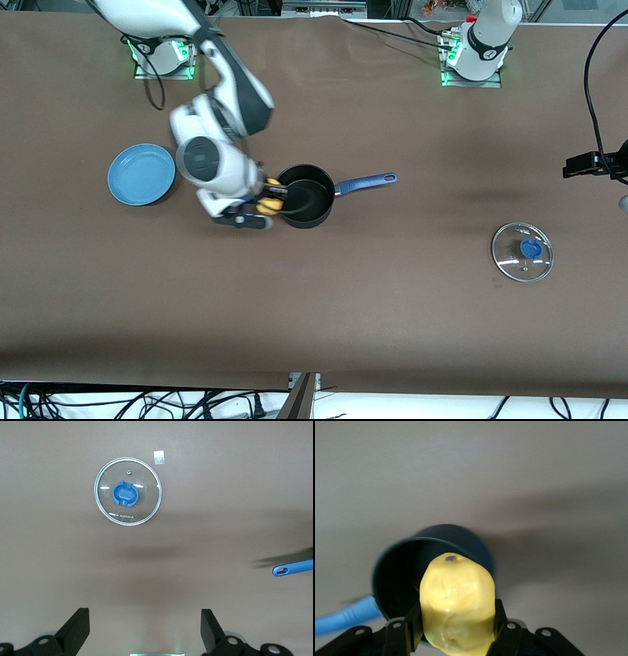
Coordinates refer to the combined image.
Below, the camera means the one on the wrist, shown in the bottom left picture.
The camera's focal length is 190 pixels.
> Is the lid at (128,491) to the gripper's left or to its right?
left
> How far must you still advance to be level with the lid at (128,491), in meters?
0.301 m
